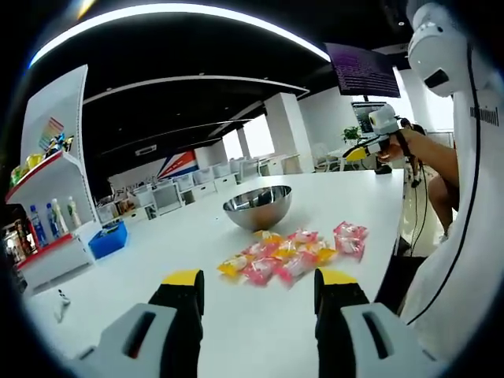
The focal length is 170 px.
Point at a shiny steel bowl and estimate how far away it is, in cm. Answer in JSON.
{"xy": [256, 210], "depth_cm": 37.6}
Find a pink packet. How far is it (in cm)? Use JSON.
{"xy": [350, 235], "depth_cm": 28.2}
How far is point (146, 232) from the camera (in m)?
0.703
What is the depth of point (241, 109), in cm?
479.6
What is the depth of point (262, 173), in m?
3.286
